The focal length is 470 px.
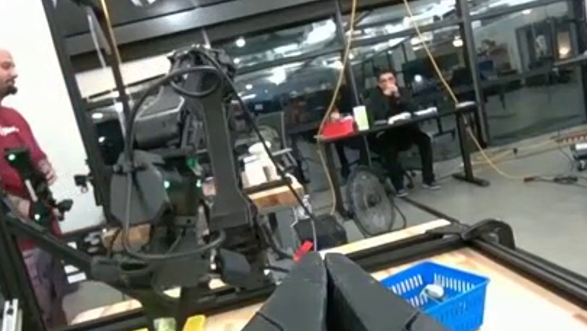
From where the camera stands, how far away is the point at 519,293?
1.929 feet

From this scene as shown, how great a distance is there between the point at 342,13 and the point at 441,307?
417.2cm

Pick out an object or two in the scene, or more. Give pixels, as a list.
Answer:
- blue tray (435, 291)

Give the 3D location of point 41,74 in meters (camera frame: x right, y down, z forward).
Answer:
(-1.922, -0.688, 3.613)

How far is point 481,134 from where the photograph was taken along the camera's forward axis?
455.2 cm

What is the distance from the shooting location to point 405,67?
444.8cm

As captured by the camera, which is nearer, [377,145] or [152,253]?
[152,253]

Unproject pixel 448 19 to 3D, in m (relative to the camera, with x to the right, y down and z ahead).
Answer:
(1.428, -1.334, 4.456)

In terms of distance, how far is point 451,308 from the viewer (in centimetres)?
50.6

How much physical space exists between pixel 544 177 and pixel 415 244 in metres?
3.974

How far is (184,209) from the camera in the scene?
541mm

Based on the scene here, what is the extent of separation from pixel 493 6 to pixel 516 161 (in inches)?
63.17

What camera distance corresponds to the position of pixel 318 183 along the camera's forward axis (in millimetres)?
4437

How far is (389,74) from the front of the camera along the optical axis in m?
4.382

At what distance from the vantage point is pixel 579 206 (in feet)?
11.123

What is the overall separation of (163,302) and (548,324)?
0.460 metres

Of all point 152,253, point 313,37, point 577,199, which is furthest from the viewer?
point 313,37

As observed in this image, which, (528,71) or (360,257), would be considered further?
(528,71)
